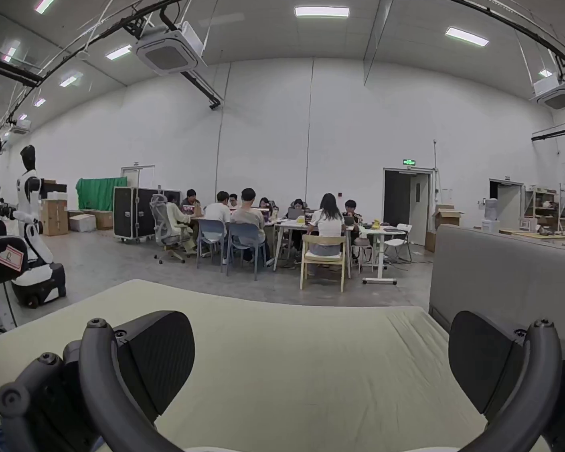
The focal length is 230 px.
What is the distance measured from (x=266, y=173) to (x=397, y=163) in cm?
360.0

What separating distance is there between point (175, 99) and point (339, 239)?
7145 millimetres

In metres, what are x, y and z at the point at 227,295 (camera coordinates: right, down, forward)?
(-0.665, 0.815, 2.602)

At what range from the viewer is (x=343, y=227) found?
2.876m

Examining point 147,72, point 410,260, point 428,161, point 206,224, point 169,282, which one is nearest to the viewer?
point 169,282

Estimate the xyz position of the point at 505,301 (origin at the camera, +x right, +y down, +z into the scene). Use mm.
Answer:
(717, 280, 480)

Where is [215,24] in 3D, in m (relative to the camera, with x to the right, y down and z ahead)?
(-1.953, -4.961, 4.144)

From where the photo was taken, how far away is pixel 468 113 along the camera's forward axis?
4887 mm

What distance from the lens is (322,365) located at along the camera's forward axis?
0.752 meters

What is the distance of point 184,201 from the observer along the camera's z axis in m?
4.723

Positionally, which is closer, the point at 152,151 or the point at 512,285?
the point at 512,285

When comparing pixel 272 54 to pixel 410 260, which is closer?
pixel 410 260

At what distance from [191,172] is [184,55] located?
13.232ft

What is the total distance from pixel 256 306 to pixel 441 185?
633.4 cm

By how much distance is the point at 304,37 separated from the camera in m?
4.710

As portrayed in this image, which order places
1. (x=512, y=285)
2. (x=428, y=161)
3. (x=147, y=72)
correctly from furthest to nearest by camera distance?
(x=147, y=72) > (x=428, y=161) > (x=512, y=285)

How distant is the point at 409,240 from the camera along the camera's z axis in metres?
6.401

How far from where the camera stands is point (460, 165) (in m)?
5.151

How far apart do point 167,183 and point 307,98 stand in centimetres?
496.9

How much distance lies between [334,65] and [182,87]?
16.402 feet

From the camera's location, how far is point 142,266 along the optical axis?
3356 millimetres

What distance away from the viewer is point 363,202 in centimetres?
574.9
